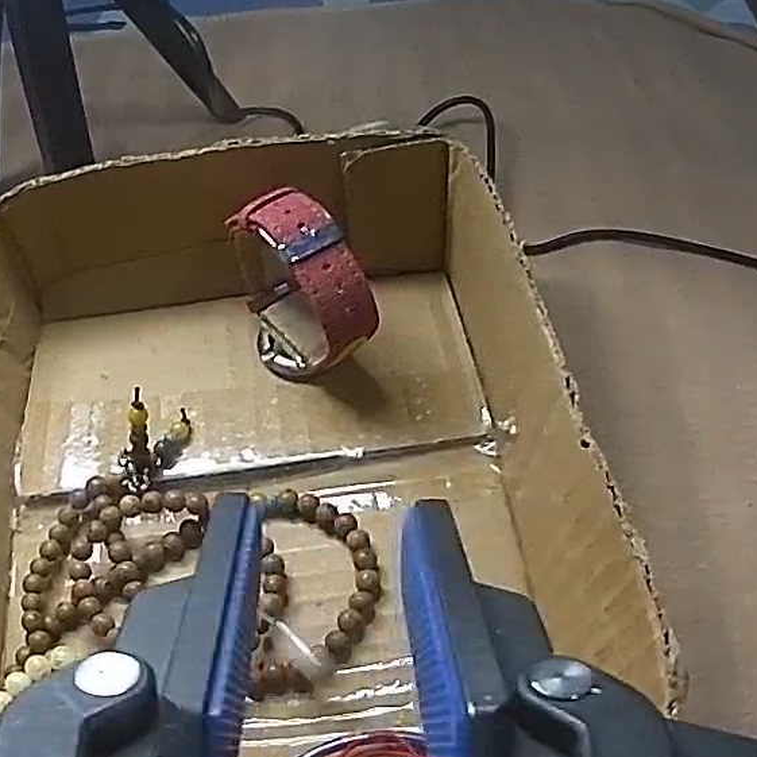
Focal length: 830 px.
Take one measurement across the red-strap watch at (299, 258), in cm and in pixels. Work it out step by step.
Actual size ~ 6.2 cm
Edge pixels: (283, 187), (326, 370)
Size in the image = sqrt((326 - 283)**2 + (370 - 187)**2) = 188 px
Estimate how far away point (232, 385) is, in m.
0.279
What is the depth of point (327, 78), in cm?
41.0
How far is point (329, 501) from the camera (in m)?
0.247
